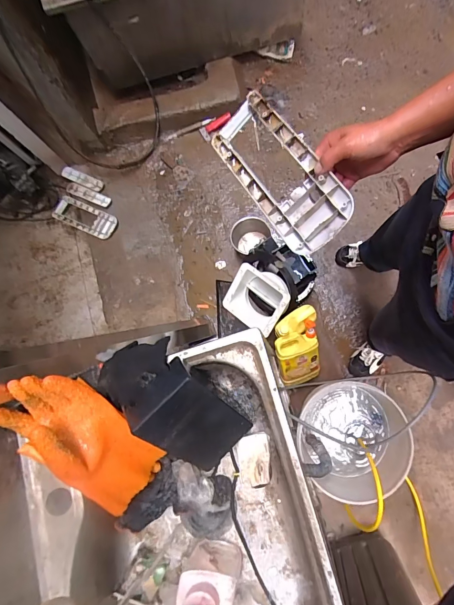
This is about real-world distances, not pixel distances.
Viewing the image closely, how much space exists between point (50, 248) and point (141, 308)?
26.58 inches

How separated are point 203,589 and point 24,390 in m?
0.419

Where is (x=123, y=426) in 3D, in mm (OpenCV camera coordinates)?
(-165, 211, 636)

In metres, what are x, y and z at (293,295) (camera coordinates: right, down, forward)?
(0.255, -0.030, 1.207)

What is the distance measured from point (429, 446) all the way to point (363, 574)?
50.1 centimetres

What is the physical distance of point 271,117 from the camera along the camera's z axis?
0.494m

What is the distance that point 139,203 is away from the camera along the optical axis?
1.605m

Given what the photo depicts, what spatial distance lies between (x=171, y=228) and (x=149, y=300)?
0.347 metres

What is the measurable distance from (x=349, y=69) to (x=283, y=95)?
399mm

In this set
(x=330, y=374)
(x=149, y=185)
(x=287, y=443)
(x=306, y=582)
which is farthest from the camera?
(x=149, y=185)

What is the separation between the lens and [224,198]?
1518mm

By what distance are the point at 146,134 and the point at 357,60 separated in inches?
46.23

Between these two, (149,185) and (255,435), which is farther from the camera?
(149,185)

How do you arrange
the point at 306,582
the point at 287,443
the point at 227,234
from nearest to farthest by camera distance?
the point at 287,443, the point at 306,582, the point at 227,234

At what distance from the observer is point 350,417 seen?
3.402 feet

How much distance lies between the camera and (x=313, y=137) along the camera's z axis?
1.548m

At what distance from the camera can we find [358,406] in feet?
3.405

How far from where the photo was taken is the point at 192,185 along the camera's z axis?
159.0 cm

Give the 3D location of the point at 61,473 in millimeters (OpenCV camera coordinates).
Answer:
(-232, 250, 564)

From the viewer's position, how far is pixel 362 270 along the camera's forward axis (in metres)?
1.324

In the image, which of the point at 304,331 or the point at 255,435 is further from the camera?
the point at 304,331

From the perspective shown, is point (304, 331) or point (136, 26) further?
point (136, 26)

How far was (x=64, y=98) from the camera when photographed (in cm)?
149.9
